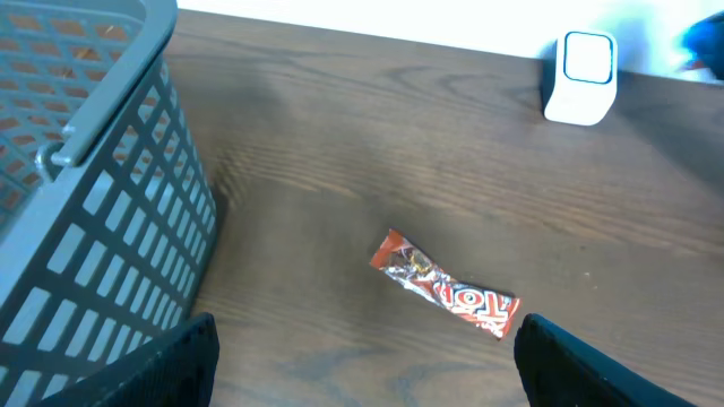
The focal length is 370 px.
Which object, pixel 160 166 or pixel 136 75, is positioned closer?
pixel 136 75

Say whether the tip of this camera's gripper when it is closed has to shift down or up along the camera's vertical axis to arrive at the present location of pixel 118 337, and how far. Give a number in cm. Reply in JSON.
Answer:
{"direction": "down", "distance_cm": 6.2}

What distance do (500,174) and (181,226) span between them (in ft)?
1.334

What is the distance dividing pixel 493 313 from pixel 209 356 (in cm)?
35.9

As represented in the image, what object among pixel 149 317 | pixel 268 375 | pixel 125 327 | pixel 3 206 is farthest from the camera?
pixel 3 206

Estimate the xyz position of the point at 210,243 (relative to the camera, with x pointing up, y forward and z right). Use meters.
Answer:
(-0.047, 0.427, -0.179)

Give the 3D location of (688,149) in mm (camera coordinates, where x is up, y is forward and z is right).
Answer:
(81, 549, 488)

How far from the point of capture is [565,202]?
49.6cm

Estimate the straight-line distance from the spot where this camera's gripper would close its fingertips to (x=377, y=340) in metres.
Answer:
0.326

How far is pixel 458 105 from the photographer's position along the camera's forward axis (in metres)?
0.581

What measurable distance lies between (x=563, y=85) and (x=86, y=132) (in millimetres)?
564

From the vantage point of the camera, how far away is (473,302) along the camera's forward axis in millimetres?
400

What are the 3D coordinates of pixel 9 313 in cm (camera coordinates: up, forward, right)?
(-4.6, 15.1, -14.7)

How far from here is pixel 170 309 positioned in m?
0.341

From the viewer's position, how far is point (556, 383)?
0.253 ft

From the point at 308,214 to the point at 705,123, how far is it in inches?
25.07

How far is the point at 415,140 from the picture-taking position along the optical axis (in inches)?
21.33

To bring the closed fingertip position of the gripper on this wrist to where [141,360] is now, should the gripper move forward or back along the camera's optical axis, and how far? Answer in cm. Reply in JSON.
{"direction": "back", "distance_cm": 2.7}

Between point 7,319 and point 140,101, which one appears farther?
point 140,101

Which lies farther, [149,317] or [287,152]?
[287,152]

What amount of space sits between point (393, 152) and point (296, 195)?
0.495 ft

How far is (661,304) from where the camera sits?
0.428m

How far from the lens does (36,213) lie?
0.165m

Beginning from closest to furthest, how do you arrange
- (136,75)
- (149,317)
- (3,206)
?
1. (136,75)
2. (149,317)
3. (3,206)

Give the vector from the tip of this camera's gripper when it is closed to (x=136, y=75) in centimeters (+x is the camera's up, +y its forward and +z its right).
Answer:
(10.6, 11.0, -12.8)

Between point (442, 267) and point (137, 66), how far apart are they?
361mm

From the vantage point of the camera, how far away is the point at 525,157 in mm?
533
